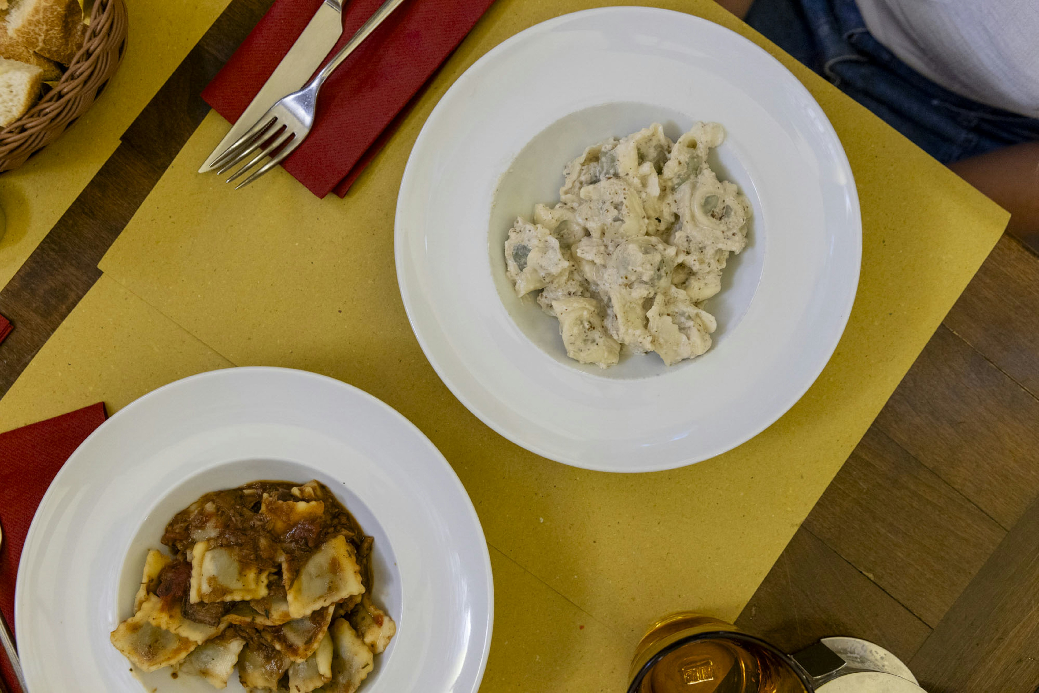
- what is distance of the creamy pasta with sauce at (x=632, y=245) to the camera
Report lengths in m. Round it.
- I'd say 0.43 metres.
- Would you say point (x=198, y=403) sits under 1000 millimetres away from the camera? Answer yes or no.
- yes
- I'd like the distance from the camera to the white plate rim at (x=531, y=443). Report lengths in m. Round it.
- About 0.44 metres.
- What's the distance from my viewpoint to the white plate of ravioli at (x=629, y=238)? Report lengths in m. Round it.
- That's 0.44 metres.
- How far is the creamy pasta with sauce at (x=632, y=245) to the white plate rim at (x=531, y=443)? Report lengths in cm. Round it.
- Close to 12 centimetres.
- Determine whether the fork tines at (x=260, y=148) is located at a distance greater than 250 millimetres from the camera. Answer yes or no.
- yes
